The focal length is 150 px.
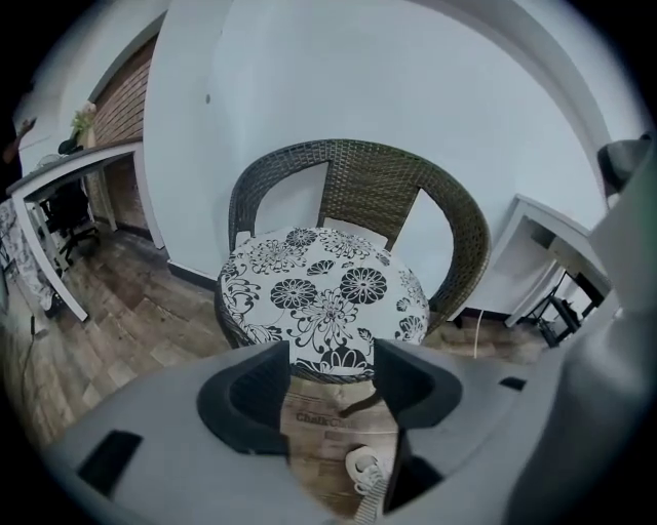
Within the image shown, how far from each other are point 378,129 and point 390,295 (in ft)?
1.61

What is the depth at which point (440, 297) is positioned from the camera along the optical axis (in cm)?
24.3

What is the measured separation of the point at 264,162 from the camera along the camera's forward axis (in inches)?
13.24

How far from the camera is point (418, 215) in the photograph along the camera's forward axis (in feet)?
1.72

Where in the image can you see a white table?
[63, 174]

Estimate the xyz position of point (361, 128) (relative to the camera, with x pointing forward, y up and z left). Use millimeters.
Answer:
(388, 416, -96)

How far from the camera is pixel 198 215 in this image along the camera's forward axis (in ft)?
1.42

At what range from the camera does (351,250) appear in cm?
36.1

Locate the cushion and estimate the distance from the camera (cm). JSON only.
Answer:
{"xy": [323, 292], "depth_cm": 24.4}

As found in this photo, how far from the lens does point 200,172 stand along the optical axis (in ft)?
1.14

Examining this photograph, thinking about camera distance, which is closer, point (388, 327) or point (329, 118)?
point (388, 327)

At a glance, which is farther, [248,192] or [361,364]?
[248,192]

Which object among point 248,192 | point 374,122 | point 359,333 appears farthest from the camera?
point 374,122

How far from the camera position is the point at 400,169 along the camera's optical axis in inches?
14.97

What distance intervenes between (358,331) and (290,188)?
0.47 meters

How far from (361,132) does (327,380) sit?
0.60 meters

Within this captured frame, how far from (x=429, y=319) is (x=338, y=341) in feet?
0.56

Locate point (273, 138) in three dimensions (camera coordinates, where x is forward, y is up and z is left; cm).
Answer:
(42.8, 42.2, 19.6)

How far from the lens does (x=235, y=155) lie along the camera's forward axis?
0.43m
